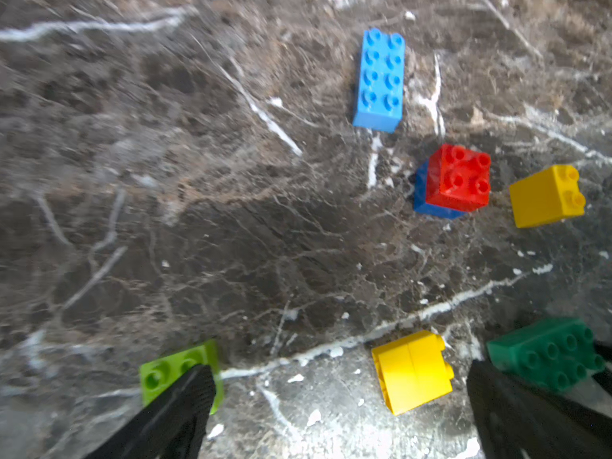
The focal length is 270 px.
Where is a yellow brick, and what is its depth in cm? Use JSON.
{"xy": [547, 198], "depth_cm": 17.9}
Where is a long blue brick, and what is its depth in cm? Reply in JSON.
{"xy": [381, 65], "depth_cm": 19.3}
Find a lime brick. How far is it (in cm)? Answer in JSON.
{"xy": [159, 372], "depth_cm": 13.1}
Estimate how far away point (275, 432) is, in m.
0.153
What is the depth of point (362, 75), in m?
0.189
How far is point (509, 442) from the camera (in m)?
0.080
